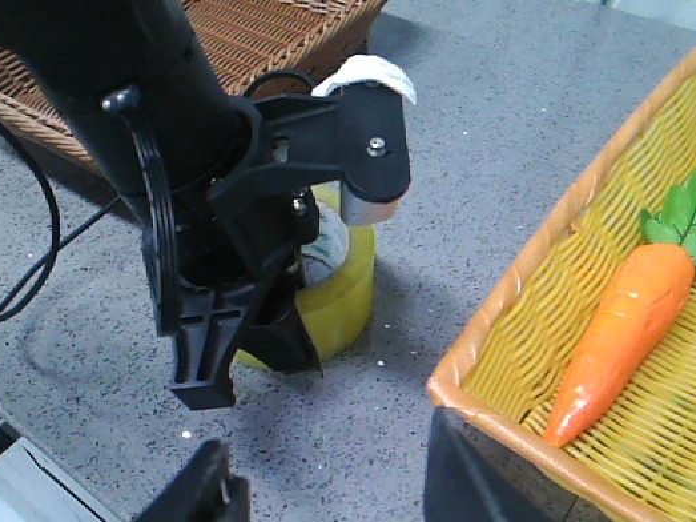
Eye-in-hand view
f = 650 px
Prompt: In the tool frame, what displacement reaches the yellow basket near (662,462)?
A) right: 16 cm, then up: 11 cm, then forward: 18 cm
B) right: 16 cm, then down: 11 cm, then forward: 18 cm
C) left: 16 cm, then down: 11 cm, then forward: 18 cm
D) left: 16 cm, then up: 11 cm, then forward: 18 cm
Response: B)

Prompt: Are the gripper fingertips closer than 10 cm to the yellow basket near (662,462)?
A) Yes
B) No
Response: B)

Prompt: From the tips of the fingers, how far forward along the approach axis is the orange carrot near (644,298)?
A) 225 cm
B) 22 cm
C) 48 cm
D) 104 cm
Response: B)

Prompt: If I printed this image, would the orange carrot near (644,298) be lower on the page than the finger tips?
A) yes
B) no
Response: B)

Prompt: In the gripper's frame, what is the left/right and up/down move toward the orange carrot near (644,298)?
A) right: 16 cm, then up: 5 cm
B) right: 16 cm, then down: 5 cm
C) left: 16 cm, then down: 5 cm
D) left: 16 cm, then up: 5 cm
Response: B)

